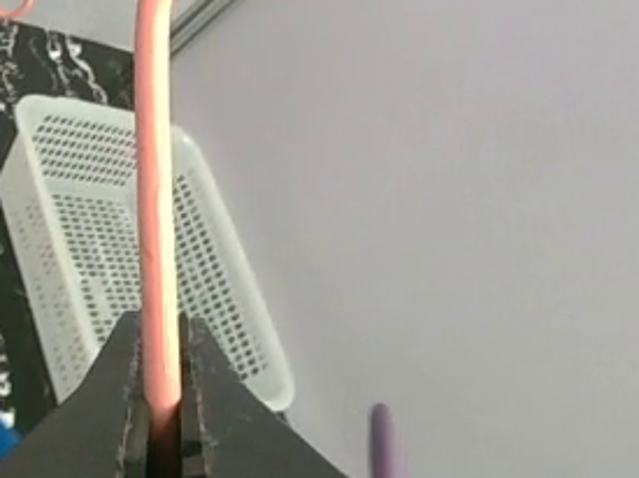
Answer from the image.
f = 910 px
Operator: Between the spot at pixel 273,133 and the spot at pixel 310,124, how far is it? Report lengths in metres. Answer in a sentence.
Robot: The direct distance between the spot at pixel 310,124 and the spot at pixel 273,133 works out to 0.056 metres.
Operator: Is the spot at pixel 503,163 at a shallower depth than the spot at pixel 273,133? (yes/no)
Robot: Yes.
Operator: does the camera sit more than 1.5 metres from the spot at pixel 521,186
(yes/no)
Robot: No.
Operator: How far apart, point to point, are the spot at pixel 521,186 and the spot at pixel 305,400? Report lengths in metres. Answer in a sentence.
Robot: The 3D distance between the spot at pixel 521,186 and the spot at pixel 305,400 comes to 0.360 metres.
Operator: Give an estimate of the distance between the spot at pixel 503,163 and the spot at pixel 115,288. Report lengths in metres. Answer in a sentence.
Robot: Measured point to point, the spot at pixel 503,163 and the spot at pixel 115,288 are 0.434 metres apart.
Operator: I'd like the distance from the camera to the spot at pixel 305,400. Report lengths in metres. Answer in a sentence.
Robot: The depth at the spot at pixel 305,400 is 1.109 metres.
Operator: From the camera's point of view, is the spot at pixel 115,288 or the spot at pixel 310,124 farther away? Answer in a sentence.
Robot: Of the spot at pixel 310,124 and the spot at pixel 115,288, the more distant from the viewpoint is the spot at pixel 310,124.
